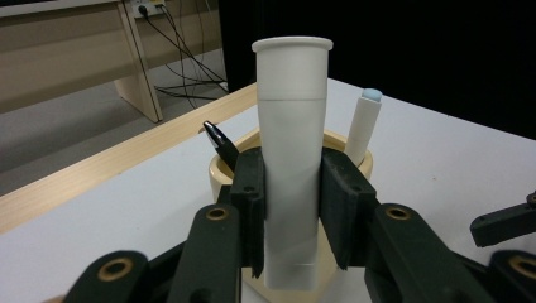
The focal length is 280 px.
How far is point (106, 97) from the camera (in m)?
2.082
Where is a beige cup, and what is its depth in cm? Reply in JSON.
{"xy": [220, 173], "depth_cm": 16.2}
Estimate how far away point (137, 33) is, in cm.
143.4
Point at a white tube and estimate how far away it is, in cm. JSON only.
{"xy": [369, 105], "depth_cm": 14.5}
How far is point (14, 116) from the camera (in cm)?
187.3
